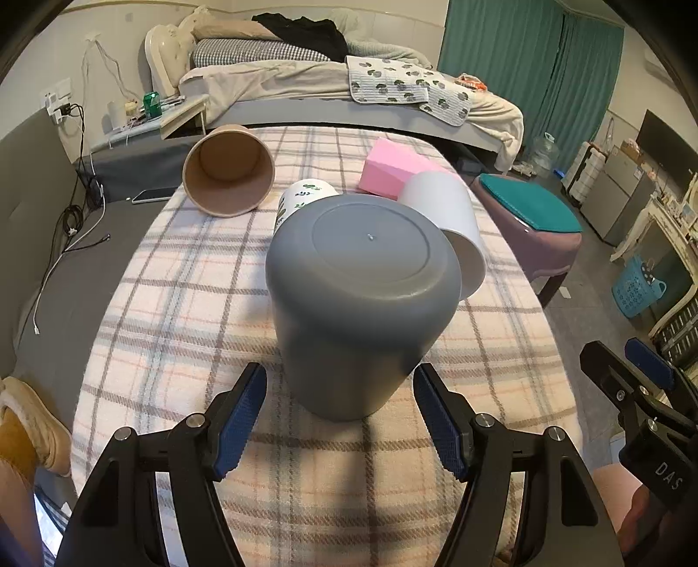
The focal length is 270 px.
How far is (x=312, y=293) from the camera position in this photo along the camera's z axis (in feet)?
0.24

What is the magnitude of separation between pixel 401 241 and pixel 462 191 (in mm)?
150

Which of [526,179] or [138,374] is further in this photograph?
[526,179]

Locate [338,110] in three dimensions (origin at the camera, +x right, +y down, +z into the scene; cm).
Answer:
(-0.1, -94.2, 110.4)

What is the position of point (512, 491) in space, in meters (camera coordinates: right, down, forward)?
(0.112, 0.124, 0.111)

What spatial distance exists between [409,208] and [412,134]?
63.18 inches

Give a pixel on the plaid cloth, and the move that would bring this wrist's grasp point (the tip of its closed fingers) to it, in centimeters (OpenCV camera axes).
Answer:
(175, 314), offset (-12.0, -2.3, 4.1)

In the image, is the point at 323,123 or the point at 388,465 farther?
the point at 323,123

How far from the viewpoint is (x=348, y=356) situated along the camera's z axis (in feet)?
0.26

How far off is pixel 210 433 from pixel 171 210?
0.27 m

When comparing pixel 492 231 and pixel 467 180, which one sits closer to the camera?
pixel 492 231

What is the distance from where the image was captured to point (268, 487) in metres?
0.11

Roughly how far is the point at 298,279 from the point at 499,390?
165 millimetres

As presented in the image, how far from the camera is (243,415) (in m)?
0.09

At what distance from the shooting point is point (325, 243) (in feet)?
0.26

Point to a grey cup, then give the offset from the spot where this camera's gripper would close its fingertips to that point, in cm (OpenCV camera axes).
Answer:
(358, 301), offset (0.5, -3.4, -5.9)

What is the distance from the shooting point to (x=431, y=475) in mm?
123

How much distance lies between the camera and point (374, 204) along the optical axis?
0.308ft

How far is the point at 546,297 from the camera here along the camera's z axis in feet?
1.94
